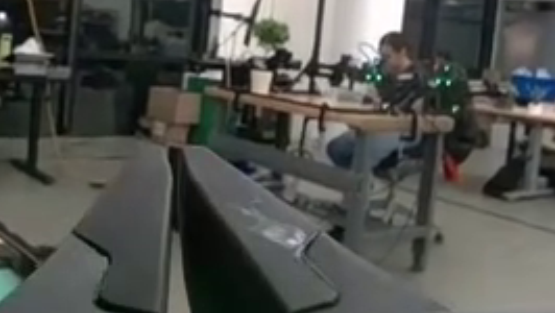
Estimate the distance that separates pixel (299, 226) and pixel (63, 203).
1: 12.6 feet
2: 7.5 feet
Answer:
1
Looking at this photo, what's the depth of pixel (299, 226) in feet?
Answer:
0.3 feet.
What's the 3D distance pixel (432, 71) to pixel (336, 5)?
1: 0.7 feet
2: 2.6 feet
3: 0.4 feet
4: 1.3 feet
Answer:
2
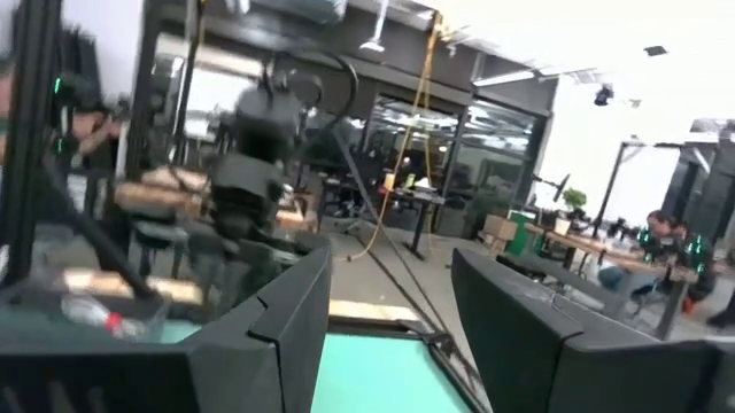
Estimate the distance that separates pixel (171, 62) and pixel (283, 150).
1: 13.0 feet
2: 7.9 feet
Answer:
1
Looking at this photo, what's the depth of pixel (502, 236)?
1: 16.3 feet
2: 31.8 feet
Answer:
1
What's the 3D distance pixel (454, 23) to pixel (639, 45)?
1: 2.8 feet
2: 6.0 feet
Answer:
2
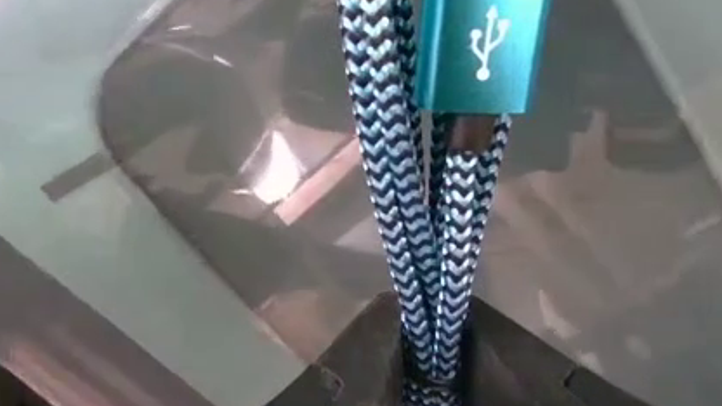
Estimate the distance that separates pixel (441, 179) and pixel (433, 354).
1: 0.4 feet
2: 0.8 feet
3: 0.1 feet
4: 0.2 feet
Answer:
3
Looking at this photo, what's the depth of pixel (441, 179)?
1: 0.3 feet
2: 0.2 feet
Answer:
1
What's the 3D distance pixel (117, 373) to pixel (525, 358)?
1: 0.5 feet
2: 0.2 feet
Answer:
1
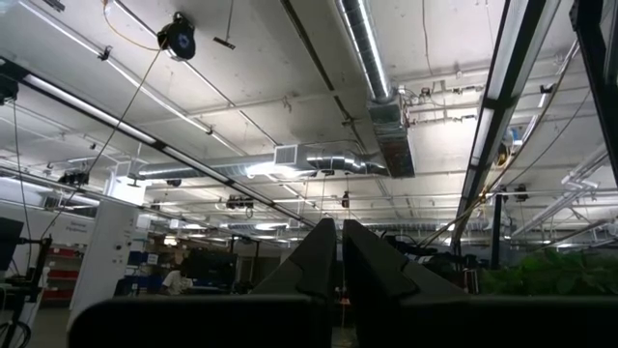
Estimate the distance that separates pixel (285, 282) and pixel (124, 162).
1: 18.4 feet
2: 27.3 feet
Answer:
1
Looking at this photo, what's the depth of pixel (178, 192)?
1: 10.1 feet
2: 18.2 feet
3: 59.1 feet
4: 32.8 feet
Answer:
2
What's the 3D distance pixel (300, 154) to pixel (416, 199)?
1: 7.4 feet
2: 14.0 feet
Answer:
1
